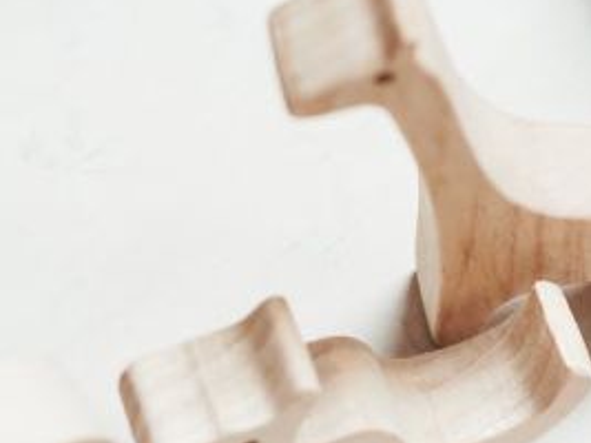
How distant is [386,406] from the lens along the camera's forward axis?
0.41 m

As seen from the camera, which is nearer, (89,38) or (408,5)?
(408,5)

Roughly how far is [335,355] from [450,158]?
6cm

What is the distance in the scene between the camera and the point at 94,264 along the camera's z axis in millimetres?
480

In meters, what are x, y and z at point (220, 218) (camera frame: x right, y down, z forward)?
(-0.02, 0.00, 0.49)

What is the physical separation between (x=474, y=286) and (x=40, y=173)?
13cm

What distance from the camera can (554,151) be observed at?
433 mm

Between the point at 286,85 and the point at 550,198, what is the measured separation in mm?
90

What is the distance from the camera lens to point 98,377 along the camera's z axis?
18.2 inches

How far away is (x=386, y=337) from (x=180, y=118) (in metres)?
0.09

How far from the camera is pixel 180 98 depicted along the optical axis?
51 centimetres

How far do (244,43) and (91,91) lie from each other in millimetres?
48

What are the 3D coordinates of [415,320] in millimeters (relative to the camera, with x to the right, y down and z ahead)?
(33, 27, 469)

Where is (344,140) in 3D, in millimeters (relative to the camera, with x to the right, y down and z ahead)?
(14, -24, 500)

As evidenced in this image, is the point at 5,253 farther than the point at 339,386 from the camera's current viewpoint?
Yes

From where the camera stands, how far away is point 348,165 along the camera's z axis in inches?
19.5

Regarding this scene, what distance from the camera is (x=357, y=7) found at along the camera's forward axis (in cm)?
37

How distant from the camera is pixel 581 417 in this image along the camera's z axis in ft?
1.47

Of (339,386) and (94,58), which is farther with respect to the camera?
(94,58)

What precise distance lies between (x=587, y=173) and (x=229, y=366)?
0.11 metres

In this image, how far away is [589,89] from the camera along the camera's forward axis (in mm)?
507
